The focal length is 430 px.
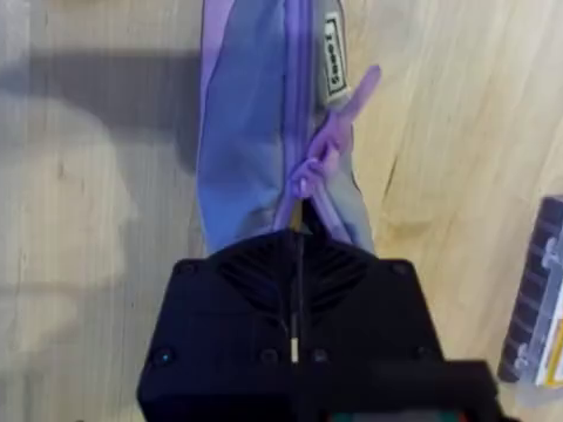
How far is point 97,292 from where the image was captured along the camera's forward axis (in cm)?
27.5

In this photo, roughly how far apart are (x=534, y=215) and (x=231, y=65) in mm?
292

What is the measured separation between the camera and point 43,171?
0.792ft

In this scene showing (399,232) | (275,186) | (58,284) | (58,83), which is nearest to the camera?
(275,186)

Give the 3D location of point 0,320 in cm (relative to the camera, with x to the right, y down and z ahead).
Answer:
(-17.0, 6.6, 26.4)

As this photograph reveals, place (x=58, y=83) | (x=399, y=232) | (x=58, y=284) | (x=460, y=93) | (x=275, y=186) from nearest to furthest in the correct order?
(x=275, y=186) < (x=58, y=83) < (x=58, y=284) < (x=460, y=93) < (x=399, y=232)

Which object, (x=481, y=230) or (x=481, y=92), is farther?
(x=481, y=230)

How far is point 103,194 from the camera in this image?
255 millimetres

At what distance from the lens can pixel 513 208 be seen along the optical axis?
350mm

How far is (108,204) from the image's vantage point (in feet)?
0.845

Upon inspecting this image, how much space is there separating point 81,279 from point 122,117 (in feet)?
0.343

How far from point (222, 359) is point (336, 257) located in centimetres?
6.1

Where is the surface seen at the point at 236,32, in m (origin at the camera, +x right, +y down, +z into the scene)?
(-0.022, -0.088, 0.209)

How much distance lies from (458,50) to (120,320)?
11.41 inches

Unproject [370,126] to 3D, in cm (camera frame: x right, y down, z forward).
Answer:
(6.0, -5.8, 28.8)

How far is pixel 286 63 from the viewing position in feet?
0.641

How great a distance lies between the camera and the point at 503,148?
1.071ft

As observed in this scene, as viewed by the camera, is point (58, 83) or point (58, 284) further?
point (58, 284)

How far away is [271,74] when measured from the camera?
19.8cm

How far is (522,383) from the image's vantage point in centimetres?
38.9

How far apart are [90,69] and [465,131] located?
251 millimetres

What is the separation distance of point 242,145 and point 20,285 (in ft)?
0.542
